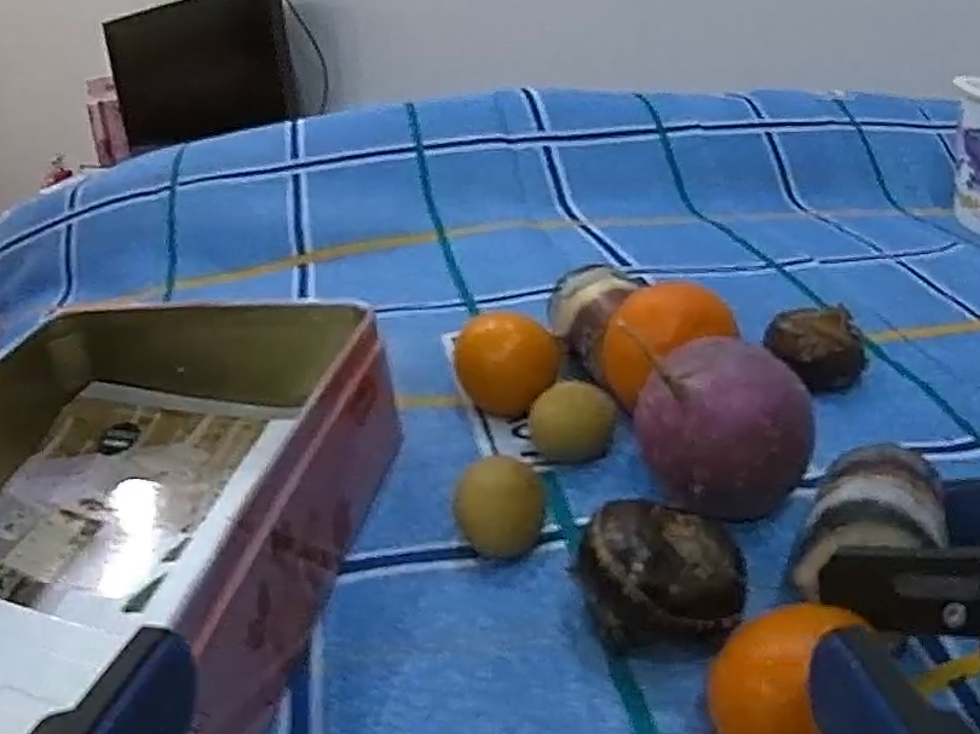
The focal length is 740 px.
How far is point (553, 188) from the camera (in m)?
0.430
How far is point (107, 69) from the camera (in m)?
2.104
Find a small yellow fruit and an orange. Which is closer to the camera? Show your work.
Small yellow fruit: pixel (570, 422), depth ~ 22.7 cm
Orange: pixel (759, 680), depth ~ 13.1 cm
Compare the depths: 13.1 < 22.7
Answer: orange
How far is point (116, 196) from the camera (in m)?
0.410
